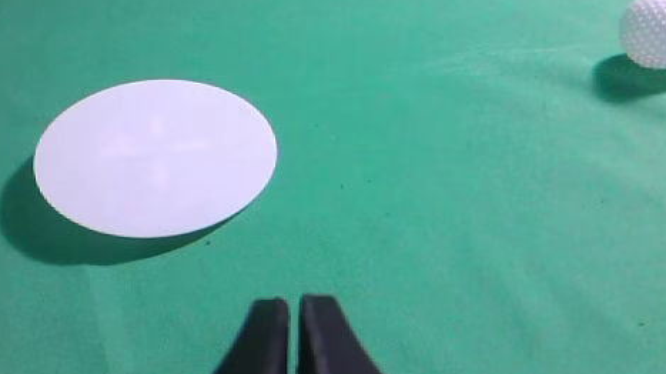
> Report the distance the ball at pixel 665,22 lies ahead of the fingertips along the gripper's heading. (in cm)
24
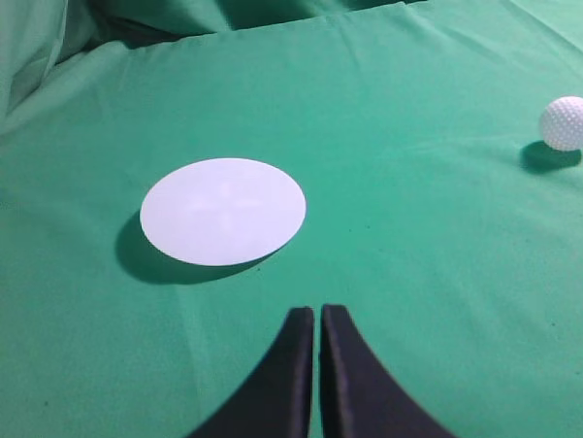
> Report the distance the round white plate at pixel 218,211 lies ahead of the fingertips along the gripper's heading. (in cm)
22
